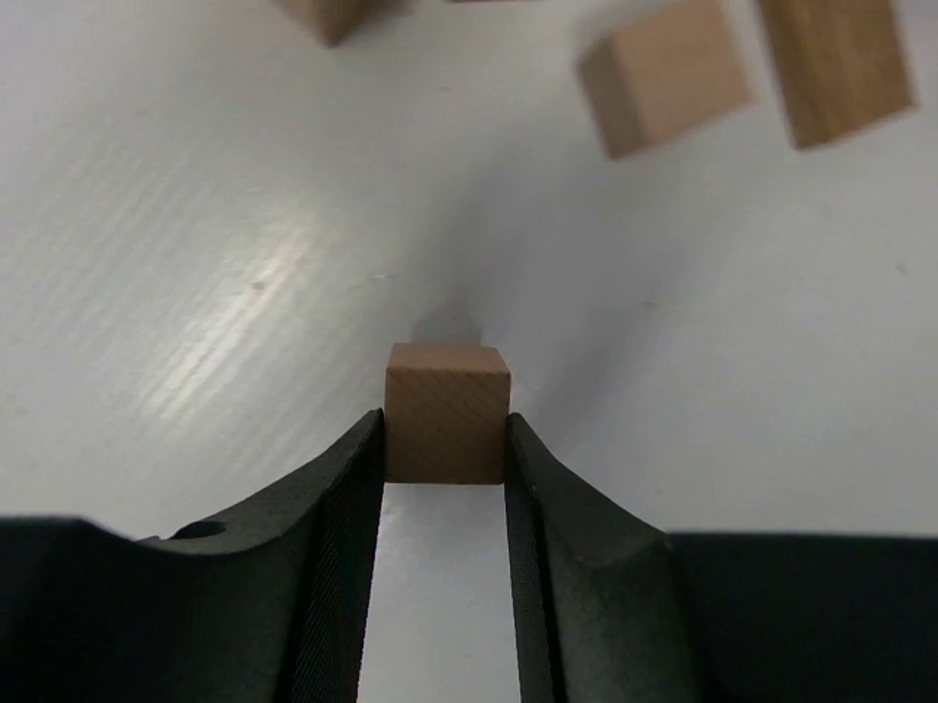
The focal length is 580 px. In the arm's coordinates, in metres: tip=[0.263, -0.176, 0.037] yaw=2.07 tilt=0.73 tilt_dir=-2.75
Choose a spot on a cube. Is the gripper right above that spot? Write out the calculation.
Cube: pixel (447, 391)
Spot straight below the gripper: (444, 423)
Gap right in the image ~ 0.001 m
Gap up in the image ~ 0.010 m
Image right, in the arm's axes = (cos(yaw), sin(yaw)) = (cos(2.07), sin(2.07)) = (-0.479, 0.878)
Image up, in the arm's axes = (-sin(yaw), cos(yaw)) = (-0.878, -0.479)
Move = gap right * image right + gap up * image up = 0.001 * (-0.479, 0.878) + 0.010 * (-0.878, -0.479) = (-0.009, -0.004) m
New position = tip + move = (0.263, -0.176) + (-0.009, -0.004) = (0.254, -0.180) m
Length of the move = sqrt((-0.009)**2 + (-0.004)**2) = 0.010 m
Lined up (within 0.02 m)? 0.010 < 0.02, so yes
